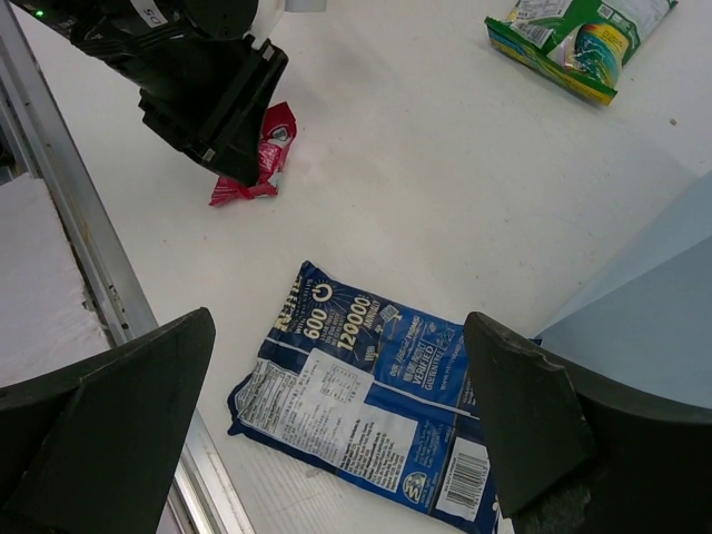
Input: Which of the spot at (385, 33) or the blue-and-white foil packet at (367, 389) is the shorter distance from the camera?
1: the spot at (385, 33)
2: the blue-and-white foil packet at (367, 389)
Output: 2
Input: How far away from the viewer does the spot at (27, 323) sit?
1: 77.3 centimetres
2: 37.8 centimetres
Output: 2
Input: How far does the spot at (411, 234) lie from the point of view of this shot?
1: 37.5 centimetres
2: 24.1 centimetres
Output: 1
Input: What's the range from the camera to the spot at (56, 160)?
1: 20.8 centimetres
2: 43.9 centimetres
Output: 2
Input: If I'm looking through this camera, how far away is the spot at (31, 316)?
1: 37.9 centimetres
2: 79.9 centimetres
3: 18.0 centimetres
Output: 1
